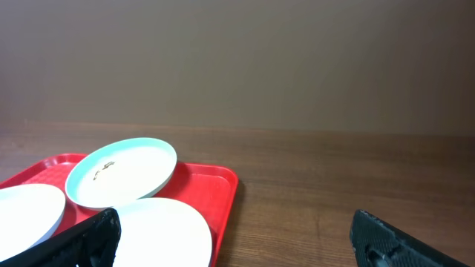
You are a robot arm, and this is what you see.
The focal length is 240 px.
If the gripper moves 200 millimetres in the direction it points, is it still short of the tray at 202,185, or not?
yes

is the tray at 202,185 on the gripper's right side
no

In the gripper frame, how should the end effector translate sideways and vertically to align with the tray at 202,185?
59 millimetres to the left / 183 millimetres down

